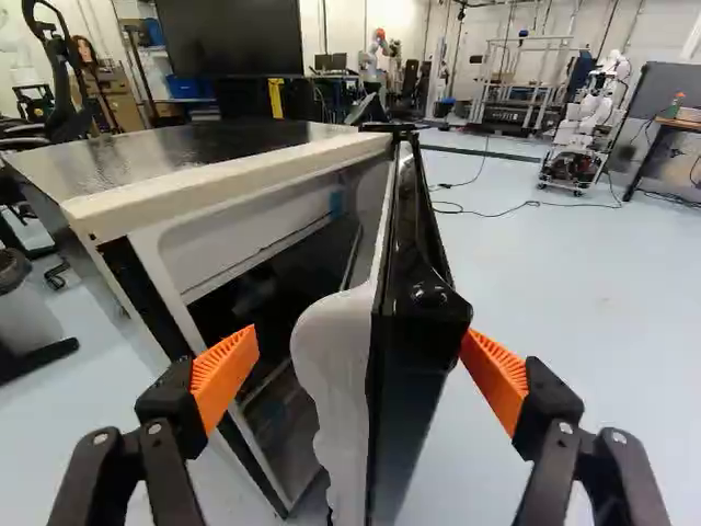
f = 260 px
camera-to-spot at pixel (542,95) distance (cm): 495
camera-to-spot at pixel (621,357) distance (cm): 106
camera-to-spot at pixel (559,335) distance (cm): 114
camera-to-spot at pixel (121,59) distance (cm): 349
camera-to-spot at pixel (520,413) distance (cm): 11
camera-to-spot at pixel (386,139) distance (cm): 45
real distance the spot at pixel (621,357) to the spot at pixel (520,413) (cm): 141
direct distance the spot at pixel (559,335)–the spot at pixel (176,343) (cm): 139
